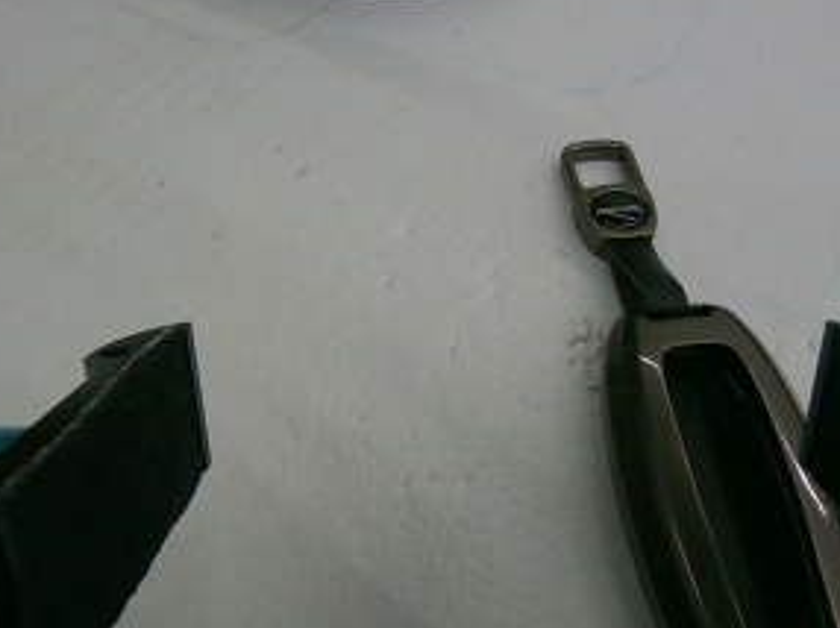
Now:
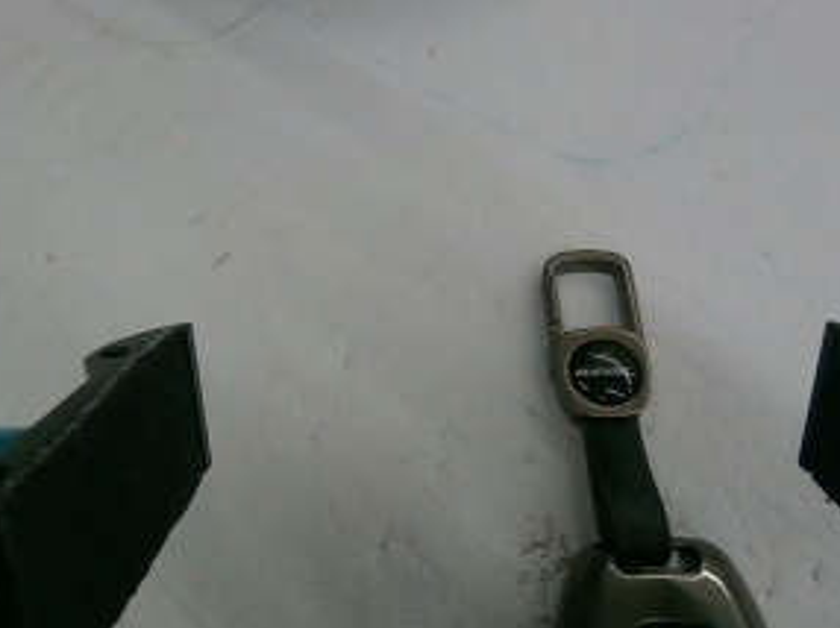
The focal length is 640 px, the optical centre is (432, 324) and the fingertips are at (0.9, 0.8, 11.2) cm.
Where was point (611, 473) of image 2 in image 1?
[634, 268]
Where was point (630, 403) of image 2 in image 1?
[643, 227]
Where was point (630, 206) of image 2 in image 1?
[625, 117]
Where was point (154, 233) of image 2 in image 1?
[245, 160]
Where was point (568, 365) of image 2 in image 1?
[589, 207]
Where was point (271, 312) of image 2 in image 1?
[345, 203]
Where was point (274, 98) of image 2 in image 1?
[333, 69]
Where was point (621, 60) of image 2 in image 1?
[605, 27]
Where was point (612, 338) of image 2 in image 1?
[622, 190]
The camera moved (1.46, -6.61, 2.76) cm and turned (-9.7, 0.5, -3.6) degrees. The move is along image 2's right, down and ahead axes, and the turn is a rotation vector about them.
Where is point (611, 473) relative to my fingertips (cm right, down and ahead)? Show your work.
In image 1: (634, 268)
Lens distortion: small
With the camera's turn undone = (634, 268) rotated by (9.7, -0.5, 3.6) degrees = (640, 170)
Shift in y = 170 - 473 = -303 px
Pixels from centre = 170 - 324 = -154 px
Depth = (focal length * move down - pixels from centre * move ahead) / shift = (640 * (-6.61) - (-154) * 2.76) / (-303) = (-4230.4 - (-425.04)) / (-303) = -3805.36 / (-303) = 12.6 cm
Right of the camera = (x - centre x) * depth / focal length = (611 - 432) * 12.6 / 640 = 3.5 cm
Down from the camera = (y - centre y) * depth / focal length = (473 - 324) * 12.6 / 640 = 2.9 cm
Offset = (right, down, depth) - fingertips = (3.5, 2.9, 12.6) - (0.9, 0.8, 11.2) = (2.6, 2.1, 1.4) cm
Between the fingers? no
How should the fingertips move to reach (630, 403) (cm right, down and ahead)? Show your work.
In image 1: (643, 227)
Lens distortion: small
With the camera's turn undone = (643, 227) rotated by (9.7, -0.5, 3.6) degrees = (654, 127)
Shift in y = 127 - 403 = -276 px
Pixels from centre = 127 - 324 = -197 px
Depth = (focal length * move down - pixels from centre * move ahead) / shift = (640 * (-6.61) - (-197) * 2.76) / (-276) = (-4230.4 - (-543.72)) / (-276) = -3686.68 / (-276) = 13.4 cm
Right of the camera = (x - centre x) * depth / focal length = (630 - 432) * 13.4 / 640 = 4.1 cm
Down from the camera = (y - centre y) * depth / focal length = (403 - 324) * 13.4 / 640 = 1.7 cm
Offset = (right, down, depth) - fingertips = (4.1, 1.7, 13.4) - (0.9, 0.8, 11.2) = (3.2, 0.9, 2.2) cm
Between the fingers? no
